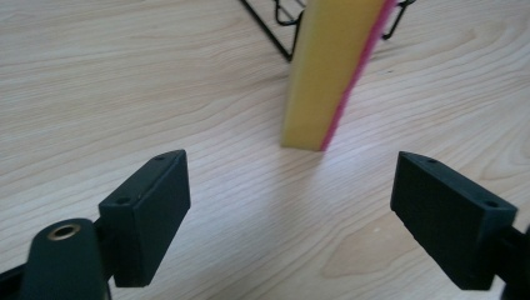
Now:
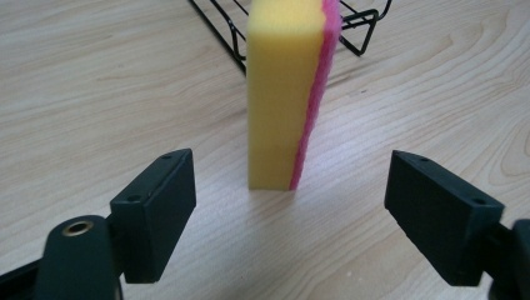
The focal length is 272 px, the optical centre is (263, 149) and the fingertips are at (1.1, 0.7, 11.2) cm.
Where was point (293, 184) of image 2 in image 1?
[325, 143]
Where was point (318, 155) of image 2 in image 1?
[346, 123]
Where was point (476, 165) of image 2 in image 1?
[498, 146]
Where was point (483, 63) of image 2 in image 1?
[504, 56]
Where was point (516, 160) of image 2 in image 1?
out of view
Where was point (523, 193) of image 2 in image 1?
[528, 178]
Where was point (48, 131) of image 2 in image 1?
[84, 79]
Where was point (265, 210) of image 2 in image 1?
[296, 167]
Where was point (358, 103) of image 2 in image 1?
[384, 81]
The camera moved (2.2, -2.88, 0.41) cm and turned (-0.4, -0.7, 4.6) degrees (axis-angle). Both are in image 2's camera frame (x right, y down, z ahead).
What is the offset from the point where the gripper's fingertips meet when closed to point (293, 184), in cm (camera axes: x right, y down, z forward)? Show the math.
Match in image 1: (325, 143)
Lens distortion: small
Without the rotation = (325, 143) rotated by (0.4, 0.7, -4.6) degrees = (328, 136)
Disparity in y = 136 - 184 = -48 px
Pixels from centre = 136 - 149 = -13 px
Depth = (focal length * move down - pixels from centre * move ahead) / disparity = (272 * (-2.88) - (-13) * 0.41) / (-48) = (-783.36 - (-5.33)) / (-48) = -778.03 / (-48) = 16.2 cm
Right of the camera = (x - centre x) * depth / focal length = (293 - 263) * 16.2 / 272 = 1.8 cm
Down from the camera = (y - centre y) * depth / focal length = (184 - 149) * 16.2 / 272 = 2.1 cm
From the fingertips = (right, down, depth) - fingertips = (1.8, 2.1, 16.2) - (1.1, 0.7, 11.2) = (0.7, 1.4, 5.0) cm
Between the fingers? no
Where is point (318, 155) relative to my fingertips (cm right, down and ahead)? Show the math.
Match in image 1: (346, 123)
Lens distortion: small
Without the rotation = (346, 123) rotated by (0.4, 0.7, -4.6) degrees = (347, 114)
Disparity in y = 114 - 155 = -41 px
Pixels from centre = 114 - 149 = -35 px
Depth = (focal length * move down - pixels from centre * move ahead) / disparity = (272 * (-2.88) - (-35) * 0.41) / (-41) = (-783.36 - (-14.35)) / (-41) = -769.01 / (-41) = 18.8 cm
Right of the camera = (x - centre x) * depth / focal length = (318 - 263) * 18.8 / 272 = 3.8 cm
Down from the camera = (y - centre y) * depth / focal length = (155 - 149) * 18.8 / 272 = 0.4 cm
From the fingertips = (right, down, depth) - fingertips = (3.8, 0.4, 18.8) - (1.1, 0.7, 11.2) = (2.7, -0.3, 7.6) cm
Between the fingers? no
